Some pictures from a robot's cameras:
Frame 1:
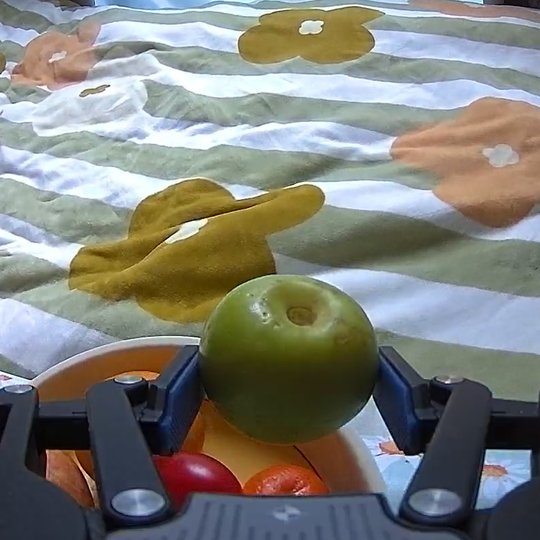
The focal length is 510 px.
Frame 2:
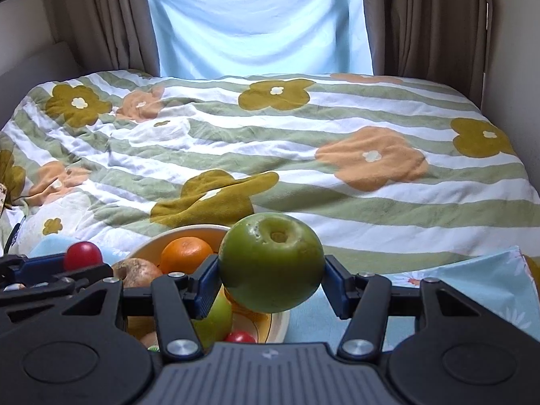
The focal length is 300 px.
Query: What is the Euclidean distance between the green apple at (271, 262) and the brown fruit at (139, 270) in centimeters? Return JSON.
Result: {"answer_cm": 19.2}
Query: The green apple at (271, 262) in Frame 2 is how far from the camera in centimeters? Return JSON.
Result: {"answer_cm": 11.7}
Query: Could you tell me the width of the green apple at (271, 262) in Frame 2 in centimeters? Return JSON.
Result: {"answer_cm": 4.6}
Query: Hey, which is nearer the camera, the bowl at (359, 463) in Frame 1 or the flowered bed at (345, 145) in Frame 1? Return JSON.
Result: {"answer": "bowl"}
